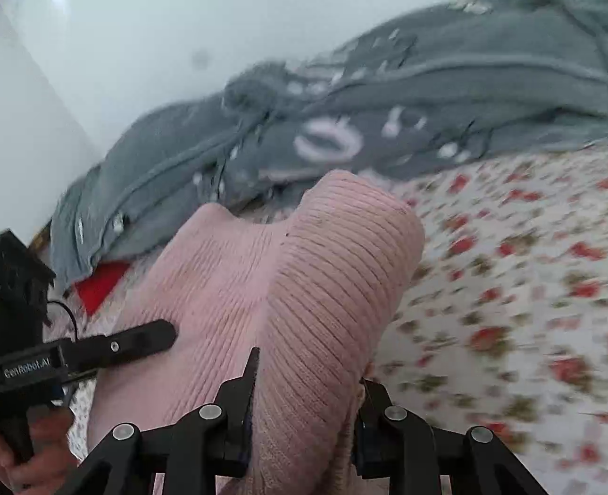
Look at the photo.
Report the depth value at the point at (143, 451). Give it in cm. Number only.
5.8

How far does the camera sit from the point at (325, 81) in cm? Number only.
43.5

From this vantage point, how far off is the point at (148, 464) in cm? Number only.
5.7

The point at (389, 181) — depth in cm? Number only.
38.5

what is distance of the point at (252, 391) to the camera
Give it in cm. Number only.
8.9

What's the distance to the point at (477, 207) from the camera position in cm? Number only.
27.5

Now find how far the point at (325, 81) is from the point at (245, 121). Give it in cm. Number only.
15.5

